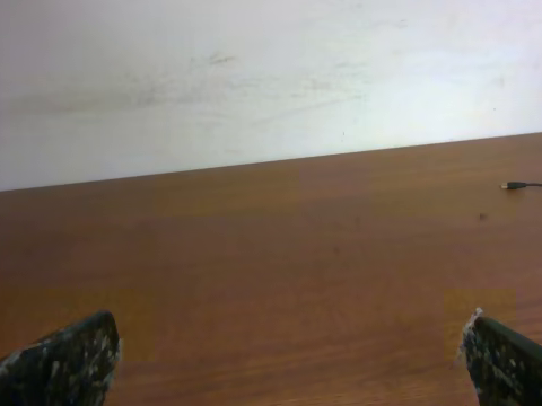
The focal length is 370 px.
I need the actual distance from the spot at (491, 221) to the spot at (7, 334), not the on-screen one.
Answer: 51 cm
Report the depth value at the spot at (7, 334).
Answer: 35 cm
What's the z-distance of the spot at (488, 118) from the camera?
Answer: 61 cm
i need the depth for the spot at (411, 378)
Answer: 26 cm
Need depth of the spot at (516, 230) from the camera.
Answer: 39 cm
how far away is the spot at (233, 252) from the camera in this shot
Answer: 42 cm
